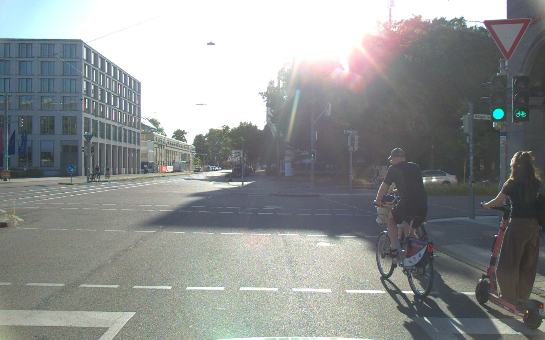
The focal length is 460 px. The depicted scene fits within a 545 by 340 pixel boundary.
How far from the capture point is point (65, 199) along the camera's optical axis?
21286 mm

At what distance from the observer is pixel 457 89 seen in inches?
1686

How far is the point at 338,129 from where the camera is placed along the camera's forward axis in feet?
142

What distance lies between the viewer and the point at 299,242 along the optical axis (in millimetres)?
9886

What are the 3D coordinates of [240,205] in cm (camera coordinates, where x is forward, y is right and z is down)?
(1868, -148, 149)

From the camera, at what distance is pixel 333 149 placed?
49.1 metres

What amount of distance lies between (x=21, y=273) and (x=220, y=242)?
13.1 feet

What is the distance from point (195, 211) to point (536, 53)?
1161 centimetres

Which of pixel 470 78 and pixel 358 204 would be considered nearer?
pixel 358 204

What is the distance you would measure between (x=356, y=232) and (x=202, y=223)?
14.1 ft

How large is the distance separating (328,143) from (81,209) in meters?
31.2

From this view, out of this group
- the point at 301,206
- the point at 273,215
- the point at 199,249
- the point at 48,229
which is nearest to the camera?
the point at 199,249

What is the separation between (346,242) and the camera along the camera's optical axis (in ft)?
33.0

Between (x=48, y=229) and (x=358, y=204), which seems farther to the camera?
(x=358, y=204)

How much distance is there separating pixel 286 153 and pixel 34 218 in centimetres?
5404

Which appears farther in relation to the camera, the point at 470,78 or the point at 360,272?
the point at 470,78

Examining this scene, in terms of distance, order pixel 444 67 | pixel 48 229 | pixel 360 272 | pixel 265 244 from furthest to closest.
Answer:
pixel 444 67, pixel 48 229, pixel 265 244, pixel 360 272

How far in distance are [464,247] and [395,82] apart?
3407 cm

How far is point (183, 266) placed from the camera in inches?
288

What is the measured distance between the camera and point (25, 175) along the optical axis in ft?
226

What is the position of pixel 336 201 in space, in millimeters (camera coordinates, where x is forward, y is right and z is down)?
(21036, 2746, 1494)

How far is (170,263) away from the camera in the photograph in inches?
296

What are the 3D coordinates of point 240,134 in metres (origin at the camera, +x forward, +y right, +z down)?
(76.95, -6.07, -5.25)
